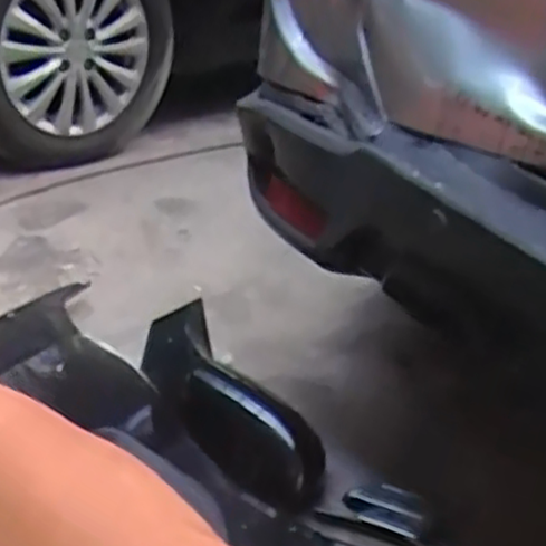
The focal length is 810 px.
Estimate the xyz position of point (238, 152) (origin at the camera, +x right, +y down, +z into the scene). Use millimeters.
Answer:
(-86, -299, 2014)

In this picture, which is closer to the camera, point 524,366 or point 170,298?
point 524,366

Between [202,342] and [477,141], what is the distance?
52.3 cm

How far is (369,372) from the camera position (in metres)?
1.36

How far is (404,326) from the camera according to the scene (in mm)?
1314

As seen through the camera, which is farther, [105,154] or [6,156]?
[105,154]

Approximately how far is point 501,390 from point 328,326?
16.19 inches

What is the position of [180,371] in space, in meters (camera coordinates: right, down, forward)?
(-0.126, 0.133, 1.103)

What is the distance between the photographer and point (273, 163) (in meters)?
0.96

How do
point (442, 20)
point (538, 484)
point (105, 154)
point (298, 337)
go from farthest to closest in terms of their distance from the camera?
point (105, 154), point (298, 337), point (538, 484), point (442, 20)

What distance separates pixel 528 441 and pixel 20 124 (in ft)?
4.22

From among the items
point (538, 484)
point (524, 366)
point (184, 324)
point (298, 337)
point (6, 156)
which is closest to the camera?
point (524, 366)

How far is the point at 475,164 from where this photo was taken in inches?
29.43

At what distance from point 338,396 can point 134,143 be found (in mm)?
1153

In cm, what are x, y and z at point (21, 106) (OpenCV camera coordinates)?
(-55.5, -36.8, 179.7)

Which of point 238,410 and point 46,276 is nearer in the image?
point 238,410

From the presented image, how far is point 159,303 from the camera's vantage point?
144.6cm

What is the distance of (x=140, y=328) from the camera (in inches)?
54.84

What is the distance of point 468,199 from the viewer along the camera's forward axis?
2.372ft

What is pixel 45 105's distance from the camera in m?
1.82

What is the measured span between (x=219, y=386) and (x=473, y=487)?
346mm

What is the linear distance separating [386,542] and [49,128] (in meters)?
1.27

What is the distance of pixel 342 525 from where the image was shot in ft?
3.20
